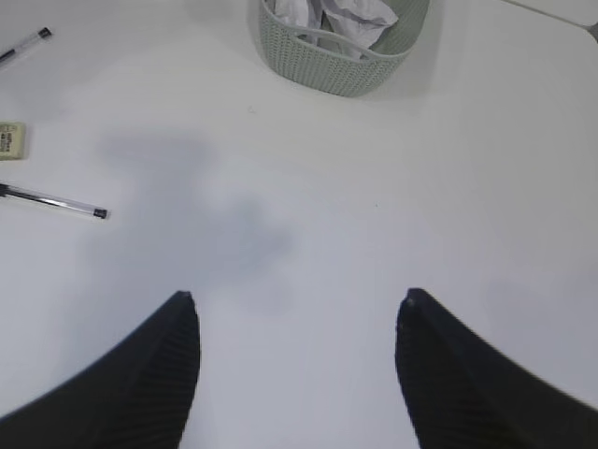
The lateral offset of the pen near x=51, y=200 from the gripper fingertips is 20.5 centimetres to the left.
Relative to the jaws and in their own frame, the basket near x=346, y=70 is 5.3 centimetres to the right, 1.3 centimetres up and 33.8 centimetres forward.
The approach-axis offset between the TCP and the pen near x=51, y=200 is 27.0 centimetres.
